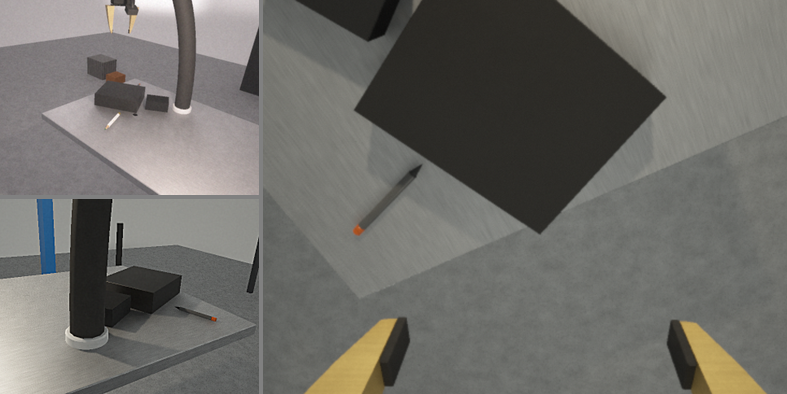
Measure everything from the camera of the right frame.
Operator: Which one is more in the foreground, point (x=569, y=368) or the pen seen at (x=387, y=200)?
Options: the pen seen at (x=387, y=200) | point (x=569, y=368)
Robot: the pen seen at (x=387, y=200)
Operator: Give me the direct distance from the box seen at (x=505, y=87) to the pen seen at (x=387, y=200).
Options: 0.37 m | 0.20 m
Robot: 0.20 m
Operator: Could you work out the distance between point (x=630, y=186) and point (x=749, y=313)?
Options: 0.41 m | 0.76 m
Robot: 0.76 m
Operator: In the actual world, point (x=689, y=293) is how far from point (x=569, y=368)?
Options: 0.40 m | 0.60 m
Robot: 0.60 m
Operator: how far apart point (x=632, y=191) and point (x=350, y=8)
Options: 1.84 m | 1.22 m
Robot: 1.22 m
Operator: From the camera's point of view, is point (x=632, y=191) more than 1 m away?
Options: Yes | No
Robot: Yes
